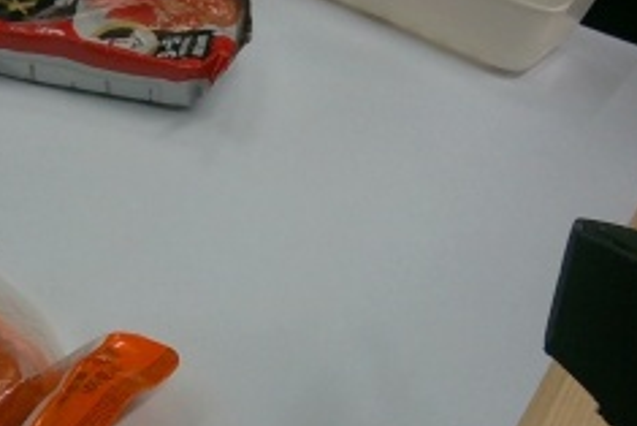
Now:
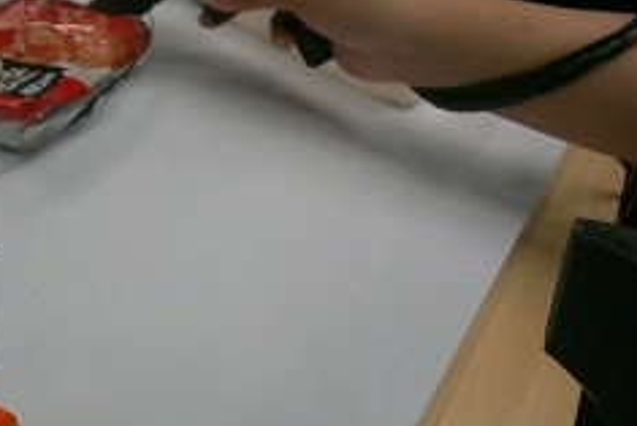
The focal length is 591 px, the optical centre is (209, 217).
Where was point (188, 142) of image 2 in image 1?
[297, 116]
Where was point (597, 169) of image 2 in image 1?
out of view
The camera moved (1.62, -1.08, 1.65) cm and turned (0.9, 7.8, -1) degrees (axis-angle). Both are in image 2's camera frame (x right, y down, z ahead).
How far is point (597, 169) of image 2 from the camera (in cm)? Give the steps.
Same point in image 1: out of view, so can't triangulate
Depth ≈ 48.1 cm
